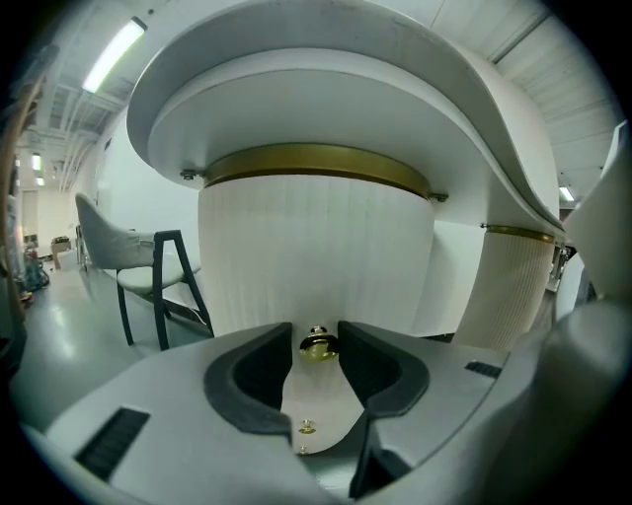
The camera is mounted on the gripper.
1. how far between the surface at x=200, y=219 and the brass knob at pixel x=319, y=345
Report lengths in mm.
roughly 143 mm
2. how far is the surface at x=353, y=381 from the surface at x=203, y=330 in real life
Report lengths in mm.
approx 1109 mm
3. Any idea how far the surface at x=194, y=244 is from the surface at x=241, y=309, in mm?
It comes to 874 mm.
